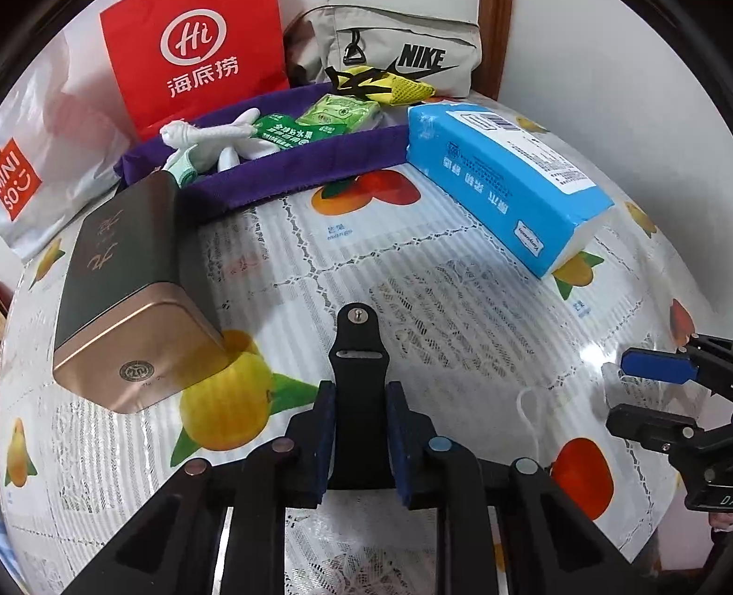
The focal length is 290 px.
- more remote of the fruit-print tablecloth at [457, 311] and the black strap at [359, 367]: The fruit-print tablecloth.
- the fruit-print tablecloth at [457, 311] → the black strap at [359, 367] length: 6.3 centimeters.
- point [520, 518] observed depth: 4.7 centimeters.
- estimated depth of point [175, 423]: 11.0 centimeters.
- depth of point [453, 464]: 6.6 centimeters.
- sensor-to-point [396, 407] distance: 9.9 centimeters.
